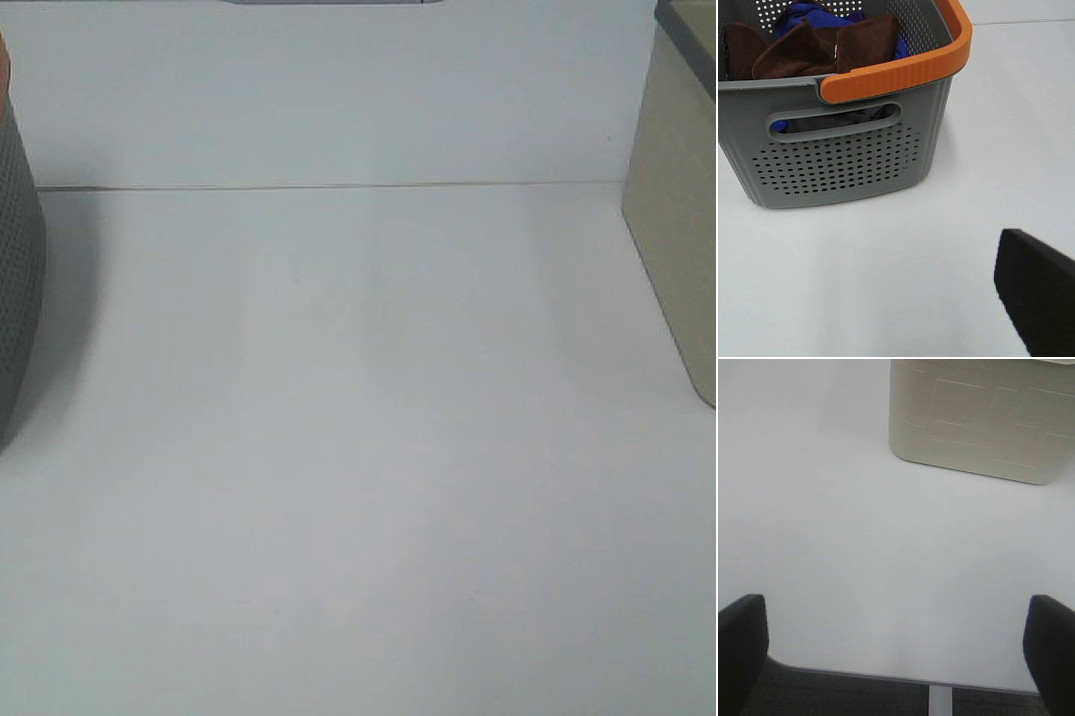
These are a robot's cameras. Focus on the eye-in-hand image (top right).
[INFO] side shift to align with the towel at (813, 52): Left: 4.2 cm
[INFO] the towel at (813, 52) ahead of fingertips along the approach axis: 40.4 cm
